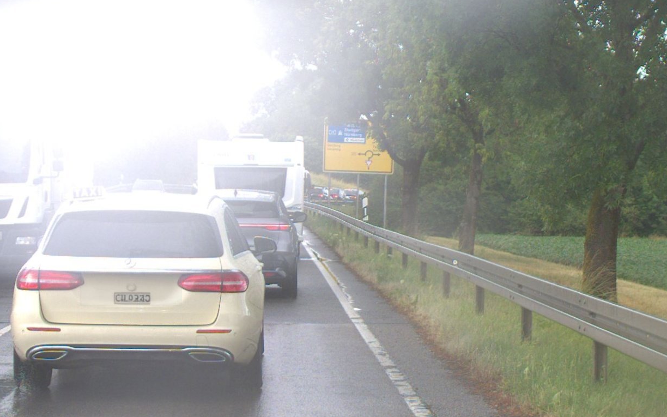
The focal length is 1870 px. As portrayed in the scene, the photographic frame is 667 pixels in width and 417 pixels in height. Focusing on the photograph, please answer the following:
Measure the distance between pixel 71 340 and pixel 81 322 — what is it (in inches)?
6.3

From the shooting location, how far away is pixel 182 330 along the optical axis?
1285 centimetres

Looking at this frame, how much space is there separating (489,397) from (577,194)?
14.3 metres

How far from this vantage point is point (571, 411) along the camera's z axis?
12.0 m

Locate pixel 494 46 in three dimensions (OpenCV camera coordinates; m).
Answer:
(2.61, -2.61, 30.41)

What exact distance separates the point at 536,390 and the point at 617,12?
49.7 feet

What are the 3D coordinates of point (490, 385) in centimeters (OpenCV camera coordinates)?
(120, 135, 1436)

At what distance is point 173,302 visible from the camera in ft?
41.8

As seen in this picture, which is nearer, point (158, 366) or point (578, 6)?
point (158, 366)

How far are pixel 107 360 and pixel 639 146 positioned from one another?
16204 mm

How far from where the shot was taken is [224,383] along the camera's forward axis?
41.8ft

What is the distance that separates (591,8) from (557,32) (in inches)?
123

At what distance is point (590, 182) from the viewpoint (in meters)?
27.5

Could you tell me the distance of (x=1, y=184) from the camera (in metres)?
30.2

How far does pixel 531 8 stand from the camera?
2961cm

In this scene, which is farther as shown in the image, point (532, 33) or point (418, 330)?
point (532, 33)

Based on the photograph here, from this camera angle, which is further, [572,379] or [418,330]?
[418,330]

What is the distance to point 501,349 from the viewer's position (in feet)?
52.9

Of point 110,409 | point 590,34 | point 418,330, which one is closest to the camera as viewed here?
point 110,409

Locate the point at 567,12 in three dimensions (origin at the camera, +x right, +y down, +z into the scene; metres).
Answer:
(3.37, -2.80, 26.99)

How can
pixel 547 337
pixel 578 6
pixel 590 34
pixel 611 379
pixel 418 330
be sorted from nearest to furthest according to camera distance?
pixel 611 379, pixel 547 337, pixel 418 330, pixel 578 6, pixel 590 34

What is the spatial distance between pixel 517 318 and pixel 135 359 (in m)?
7.81

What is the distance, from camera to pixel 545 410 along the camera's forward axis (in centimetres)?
1216
